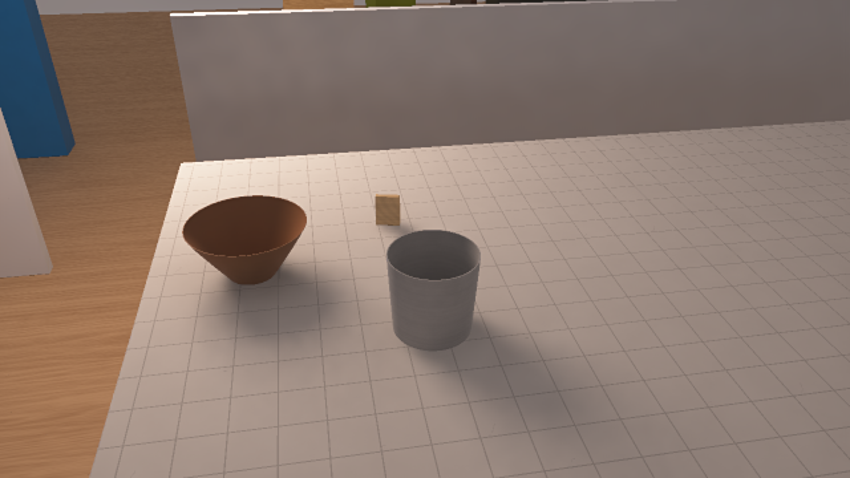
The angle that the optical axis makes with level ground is 31°.
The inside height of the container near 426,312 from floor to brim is 10.4 cm.
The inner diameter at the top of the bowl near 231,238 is 16.3 cm.
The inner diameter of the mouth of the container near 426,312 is 11.0 cm.
